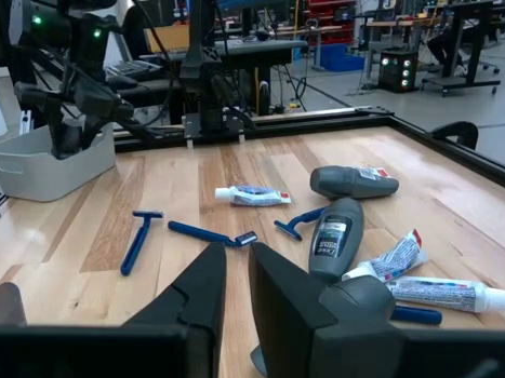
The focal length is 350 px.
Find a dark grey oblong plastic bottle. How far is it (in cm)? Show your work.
Position in the image: (339, 181)
Edges: (310, 182), (398, 182)
Size in the image = 398 - 310 = 88 px
True size: about 11.8 cm
Depth = focal length * true size / size in the image = 350 * 11.8 / 88 = 46.9 cm
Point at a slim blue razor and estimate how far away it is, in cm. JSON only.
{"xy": [197, 231], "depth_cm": 42.3}
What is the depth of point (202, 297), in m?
0.069
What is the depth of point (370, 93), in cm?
457.8
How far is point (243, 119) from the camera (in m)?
0.750
